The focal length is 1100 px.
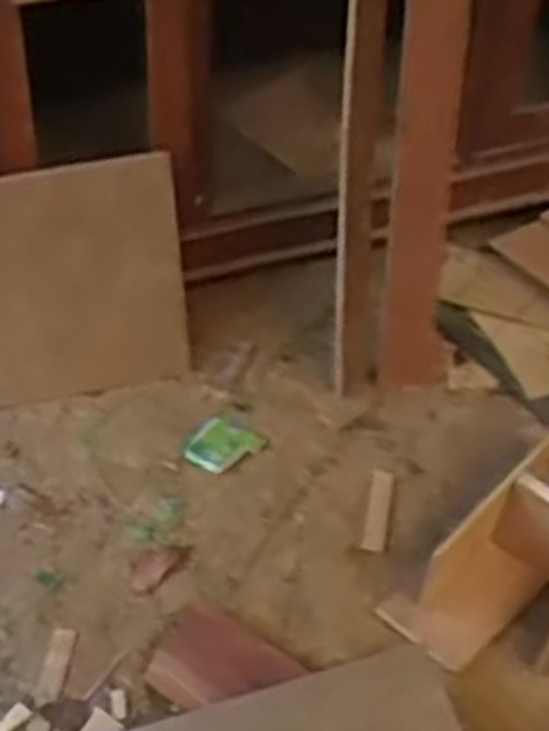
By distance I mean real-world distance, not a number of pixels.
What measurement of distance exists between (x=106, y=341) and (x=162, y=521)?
1.003 feet

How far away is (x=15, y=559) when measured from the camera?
140.8 cm

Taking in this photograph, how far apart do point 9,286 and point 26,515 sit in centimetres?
32.3

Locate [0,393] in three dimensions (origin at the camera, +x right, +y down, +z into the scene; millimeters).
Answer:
(-401, 41, 1604)

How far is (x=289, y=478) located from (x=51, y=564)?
342 mm

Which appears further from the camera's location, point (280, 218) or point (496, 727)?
point (280, 218)

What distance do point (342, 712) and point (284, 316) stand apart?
66.3 centimetres

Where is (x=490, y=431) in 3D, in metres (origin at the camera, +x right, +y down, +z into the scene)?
(0.299, 0.095, 1.574)

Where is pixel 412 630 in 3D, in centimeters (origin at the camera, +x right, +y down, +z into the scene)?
(16.4, 31.1, 128.2)

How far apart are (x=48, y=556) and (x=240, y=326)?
1.527 ft

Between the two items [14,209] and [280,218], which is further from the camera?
[280,218]

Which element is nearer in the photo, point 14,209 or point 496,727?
point 496,727

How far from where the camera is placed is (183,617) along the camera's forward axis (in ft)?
4.27

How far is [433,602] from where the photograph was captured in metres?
1.38

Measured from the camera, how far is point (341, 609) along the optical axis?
1.32 m

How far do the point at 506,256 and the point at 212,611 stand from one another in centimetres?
79.5

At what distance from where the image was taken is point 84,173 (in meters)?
1.48

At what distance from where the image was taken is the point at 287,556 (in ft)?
4.59

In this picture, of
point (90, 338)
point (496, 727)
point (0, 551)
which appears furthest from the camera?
point (90, 338)

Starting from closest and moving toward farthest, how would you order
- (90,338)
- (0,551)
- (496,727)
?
(496,727), (0,551), (90,338)

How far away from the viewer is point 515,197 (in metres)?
1.77

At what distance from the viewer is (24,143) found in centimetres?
150.5

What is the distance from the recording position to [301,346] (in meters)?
1.66
